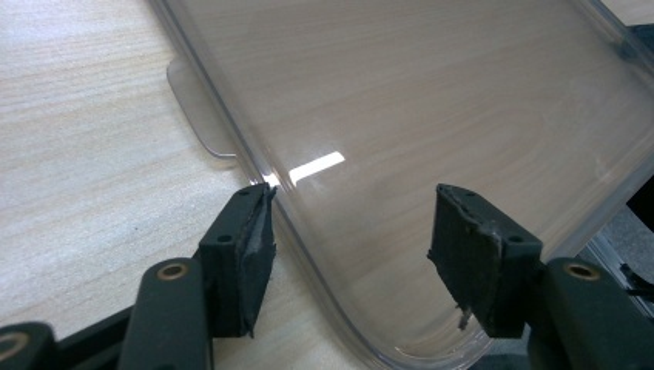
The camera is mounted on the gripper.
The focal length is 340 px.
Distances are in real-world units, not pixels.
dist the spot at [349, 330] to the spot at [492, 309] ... 4.6 centimeters
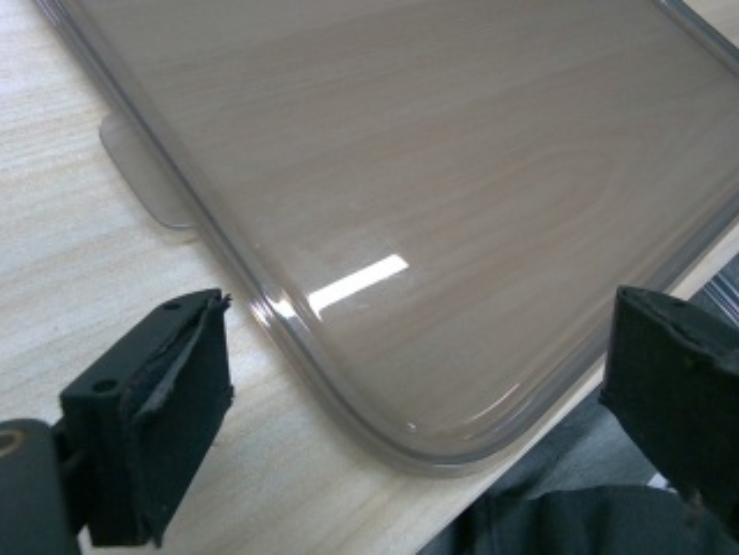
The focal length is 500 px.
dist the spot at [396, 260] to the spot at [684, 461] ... 9.7 centimeters
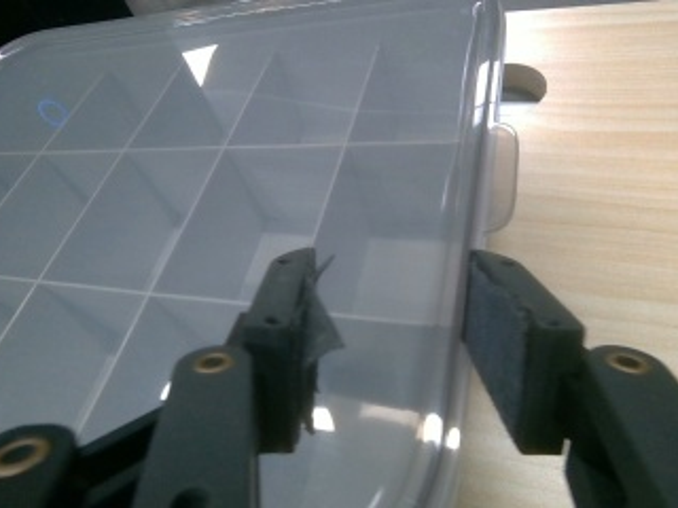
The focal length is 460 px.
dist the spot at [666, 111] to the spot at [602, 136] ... 3.5 centimeters
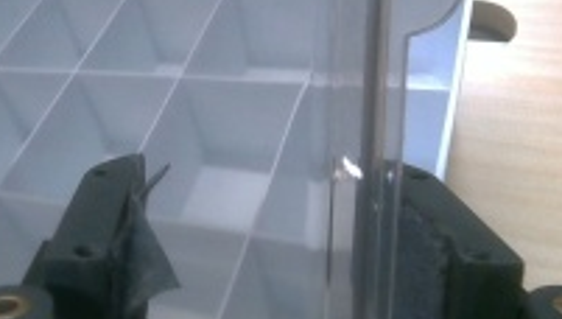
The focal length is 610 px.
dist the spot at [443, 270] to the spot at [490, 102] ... 26.2 centimeters
